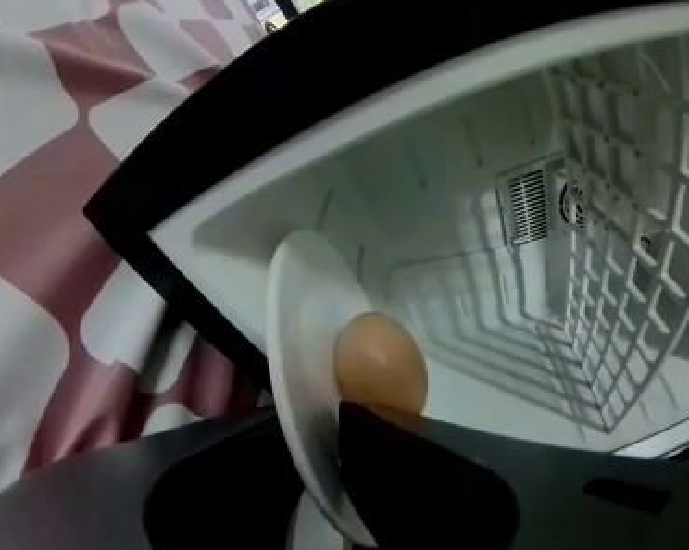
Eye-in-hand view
Which is further into the scene, the spot at pixel (382,165) or the spot at pixel (521,371)?
(A) the spot at pixel (382,165) (B) the spot at pixel (521,371)
Answer: B
camera-to-spot at pixel (450,325) minus camera-to-spot at pixel (547,434)?
(A) 5 inches (B) 2 inches (C) 11 inches
Answer: A
Which is at a greater distance from the camera, the spot at pixel (480,100) or the spot at pixel (117,419)?
(A) the spot at pixel (117,419) (B) the spot at pixel (480,100)
Answer: B
